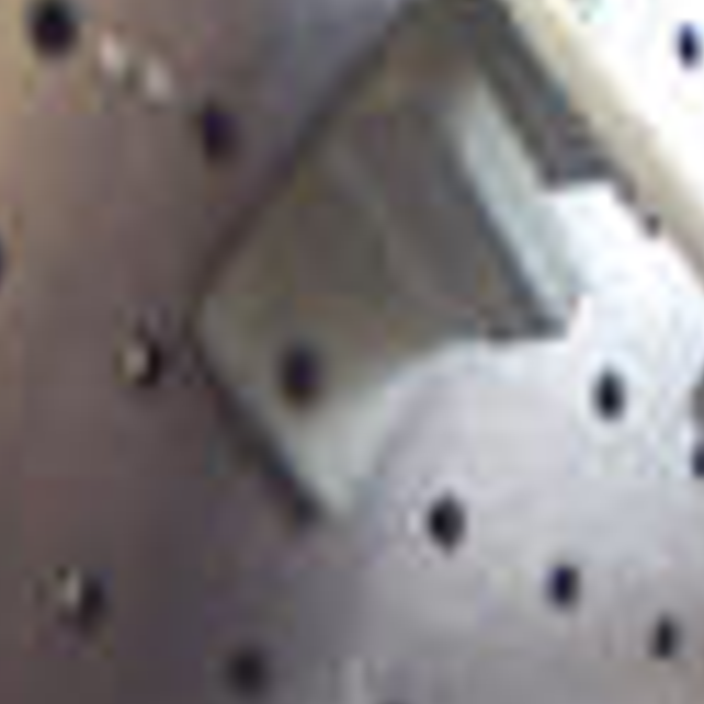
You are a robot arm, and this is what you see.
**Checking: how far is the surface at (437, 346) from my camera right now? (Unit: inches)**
7.0

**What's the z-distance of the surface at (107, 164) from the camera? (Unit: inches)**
6.1

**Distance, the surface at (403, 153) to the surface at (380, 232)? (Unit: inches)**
0.7

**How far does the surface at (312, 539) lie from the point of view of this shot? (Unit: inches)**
6.7

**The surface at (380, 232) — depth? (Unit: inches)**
6.8

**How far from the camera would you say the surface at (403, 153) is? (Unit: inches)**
6.2

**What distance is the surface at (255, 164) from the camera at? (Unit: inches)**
6.5

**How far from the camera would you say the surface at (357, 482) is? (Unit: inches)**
6.7

